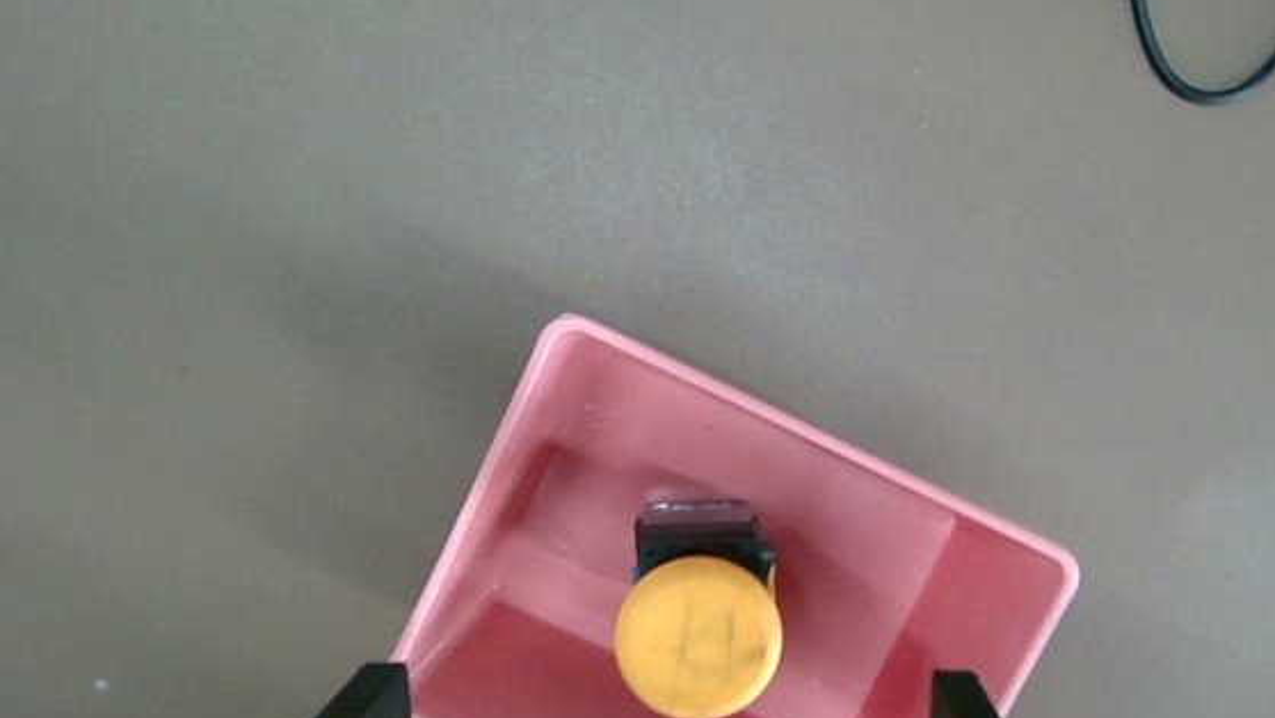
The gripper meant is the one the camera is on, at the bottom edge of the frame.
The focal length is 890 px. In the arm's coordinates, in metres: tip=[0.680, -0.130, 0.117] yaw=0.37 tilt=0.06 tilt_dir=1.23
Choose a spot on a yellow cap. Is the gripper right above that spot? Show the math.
Yellow cap: at (698, 645)
Where the gripper would land: (681, 619)
Gap right in the image ~ 0.004 m
Gap up in the image ~ -0.007 m
Image right, in the arm's axes = (cos(yaw), sin(yaw)) = (cos(0.37), sin(0.37)) = (0.932, 0.362)
Image up, in the arm's axes = (-sin(yaw), cos(yaw)) = (-0.362, 0.932)
Move = gap right * image right + gap up * image up = 0.004 * (0.932, 0.362) + (-0.007) * (-0.362, 0.932) = (0.006, -0.005) m
New position = tip + move = (0.680, -0.130) + (0.006, -0.005) = (0.686, -0.135) m
Length of the move = sqrt(0.006**2 + (-0.005)**2) = 0.008 m
Lined up (within 0.02 m)? 0.008 < 0.02, so yes
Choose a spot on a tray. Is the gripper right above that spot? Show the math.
Tray: at (985, 593)
Where the gripper would land: (681, 619)
Gap right in the image ~ 0.086 m
Gap up in the image ~ -0.011 m, ignoring height (the point only appears above the landing spot because of the viewpoint)
Image right, in the arm's axes = (cos(yaw), sin(yaw)) = (cos(0.37), sin(0.37)) = (0.932, 0.362)
Image up, in the arm's axes = (-sin(yaw), cos(yaw)) = (-0.362, 0.932)
Move = gap right * image right + gap up * image up = 0.086 * (0.932, 0.362) + (-0.011) * (-0.362, 0.932) = (0.084, 0.021) m
New position = tip + move = (0.680, -0.130) + (0.084, 0.021) = (0.764, -0.109) m
Length of the move = sqrt(0.084**2 + 0.021**2) = 0.087 m
Lined up (within 0.02 m)? 0.087 >= 0.02, so no
